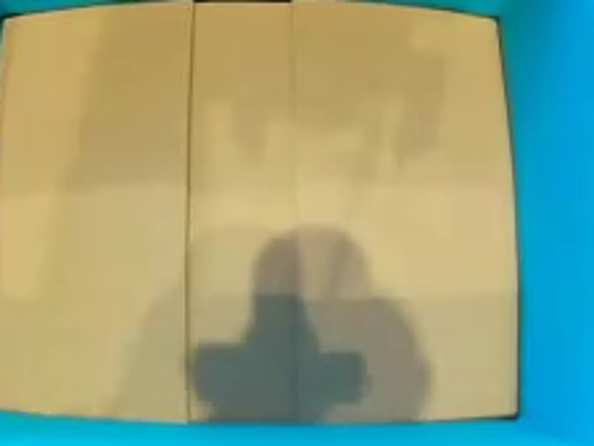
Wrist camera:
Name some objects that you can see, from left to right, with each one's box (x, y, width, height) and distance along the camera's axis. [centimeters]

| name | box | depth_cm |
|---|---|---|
| brown cardboard sheet | [187, 3, 114, 419] | 33.8 |
| brown cardboard sheet | [293, 0, 224, 422] | 33.9 |

